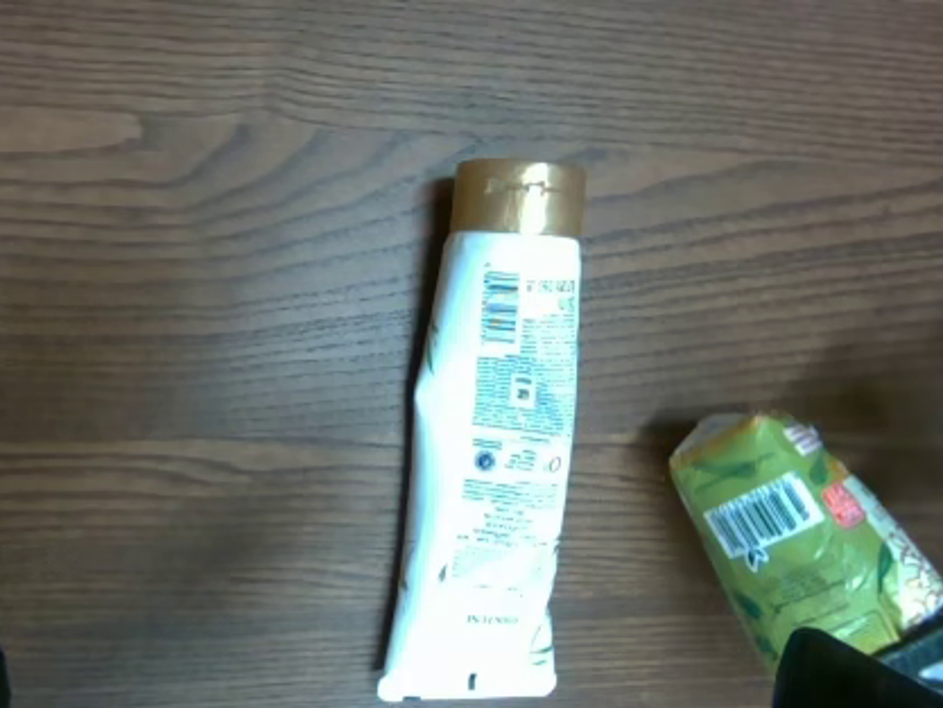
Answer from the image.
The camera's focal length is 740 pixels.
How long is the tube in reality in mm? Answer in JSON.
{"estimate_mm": 204}
